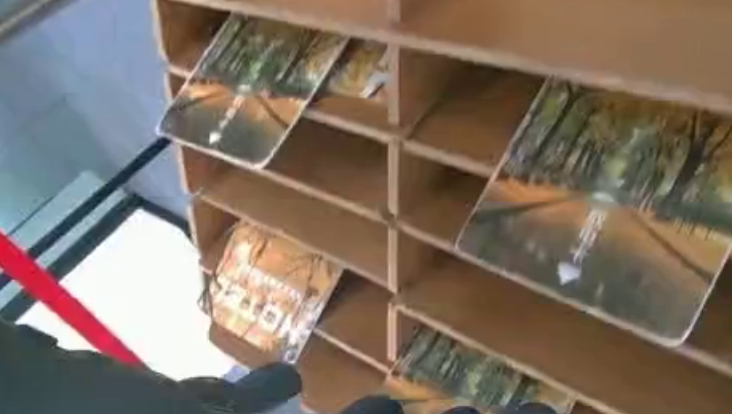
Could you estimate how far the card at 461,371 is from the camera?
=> 0.154 meters
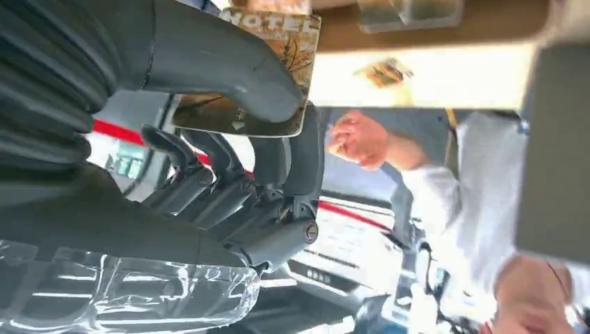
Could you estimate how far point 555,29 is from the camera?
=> 0.240 meters
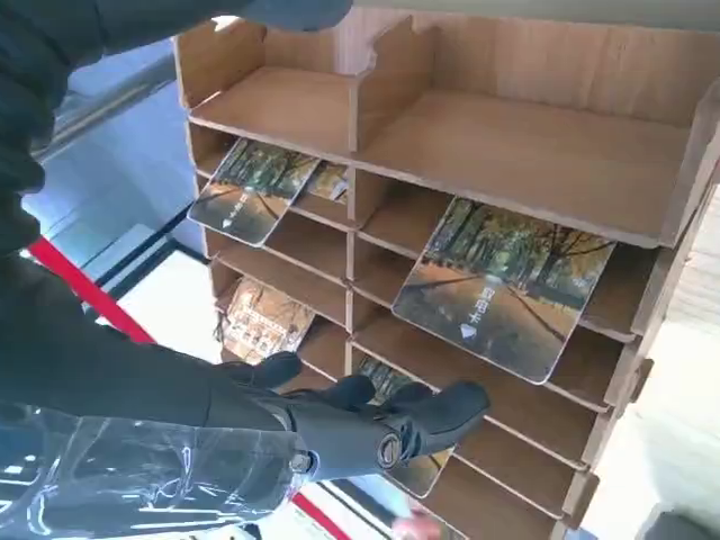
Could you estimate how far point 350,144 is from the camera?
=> 0.130 meters
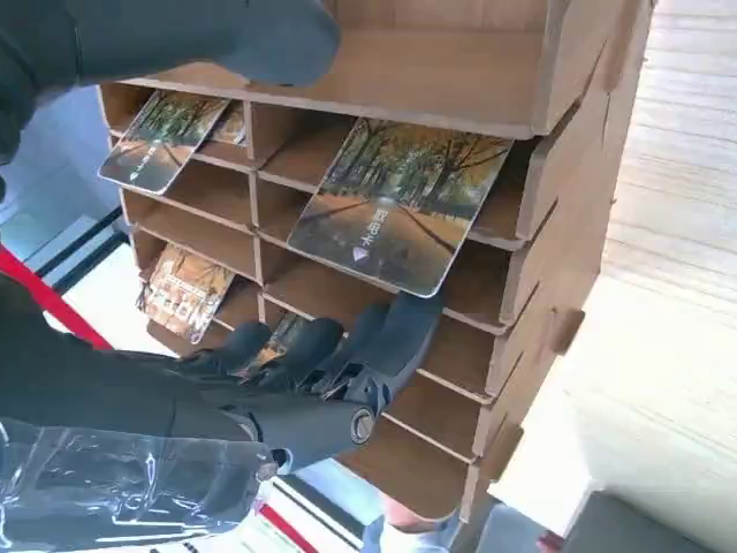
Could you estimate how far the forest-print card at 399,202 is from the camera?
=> 0.119 meters
